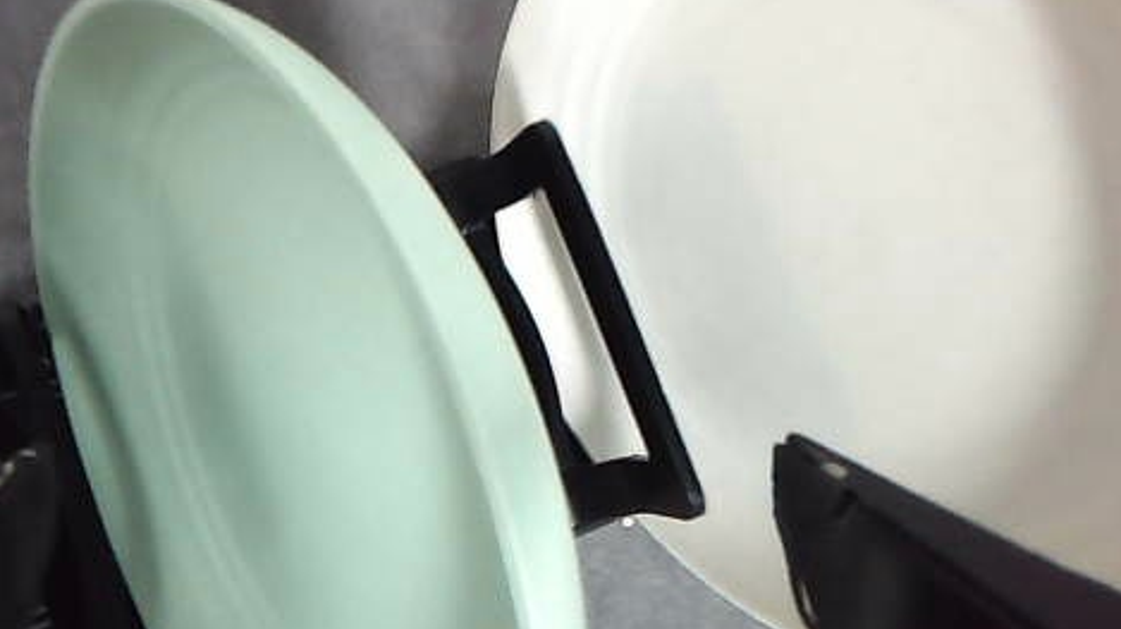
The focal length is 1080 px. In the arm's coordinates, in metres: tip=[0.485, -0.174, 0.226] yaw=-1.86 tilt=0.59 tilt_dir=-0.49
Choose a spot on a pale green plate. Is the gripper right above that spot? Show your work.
Pale green plate: pixel (316, 453)
Where the gripper would land: (358, 487)
Error right in the image ≈ -0.009 m
Error up in the image ≈ 0.008 m
Image right, in the arm's axes = (cos(yaw), sin(yaw)) = (cos(-1.86), sin(-1.86)) = (-0.285, -0.958)
Image up, in the arm's axes = (-sin(yaw), cos(yaw)) = (0.958, -0.285)
Move = error right × image right + error up × image up = -0.009 × (-0.285, -0.958) + 0.008 × (0.958, -0.285) = (0.010, 0.006) m
Goal = tip + move = (0.485, -0.174) + (0.010, 0.006) = (0.495, -0.168) m
Length of the move = √(0.010² + 0.006²) = 0.012 m
Lined up (within 0.02 m)? 0.012 < 0.02, so yes
